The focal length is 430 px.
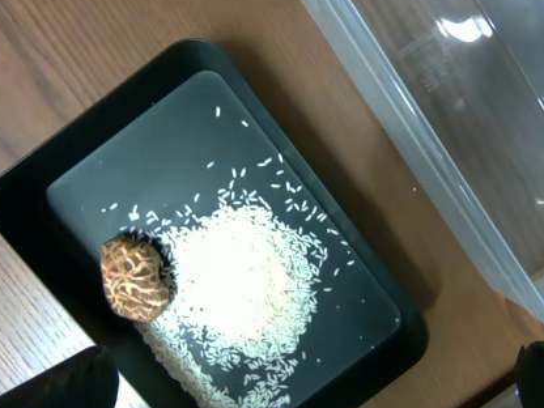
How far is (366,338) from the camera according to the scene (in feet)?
1.071

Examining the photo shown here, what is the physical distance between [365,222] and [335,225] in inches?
0.94

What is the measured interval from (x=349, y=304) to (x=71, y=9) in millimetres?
300

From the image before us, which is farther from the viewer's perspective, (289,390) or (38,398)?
(289,390)

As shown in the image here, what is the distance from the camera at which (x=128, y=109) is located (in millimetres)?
317

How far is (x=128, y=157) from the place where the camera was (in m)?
0.328

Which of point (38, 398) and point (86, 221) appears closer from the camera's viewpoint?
point (38, 398)

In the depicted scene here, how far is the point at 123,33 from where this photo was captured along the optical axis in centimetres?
32.6

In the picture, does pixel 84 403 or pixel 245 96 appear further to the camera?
pixel 245 96

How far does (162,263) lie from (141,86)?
12.8 centimetres

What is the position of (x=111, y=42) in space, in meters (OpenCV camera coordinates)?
(-0.116, -0.118, 0.327)

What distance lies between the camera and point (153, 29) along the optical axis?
32.5 centimetres

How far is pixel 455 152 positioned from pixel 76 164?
28.6 centimetres

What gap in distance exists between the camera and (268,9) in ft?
1.053

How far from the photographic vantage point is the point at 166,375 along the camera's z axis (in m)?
0.332

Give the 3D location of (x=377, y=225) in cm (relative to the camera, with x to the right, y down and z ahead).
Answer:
(8.2, 1.7, 32.4)

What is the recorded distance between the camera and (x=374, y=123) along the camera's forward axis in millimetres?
321

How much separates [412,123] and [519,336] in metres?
0.212

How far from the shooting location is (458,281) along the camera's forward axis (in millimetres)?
323

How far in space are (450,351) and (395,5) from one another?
10.74 inches

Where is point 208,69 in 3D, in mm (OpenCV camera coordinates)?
(-45, -98, 320)

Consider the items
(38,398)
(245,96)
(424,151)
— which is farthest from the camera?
(245,96)

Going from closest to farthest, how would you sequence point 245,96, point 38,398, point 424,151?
point 38,398 → point 424,151 → point 245,96
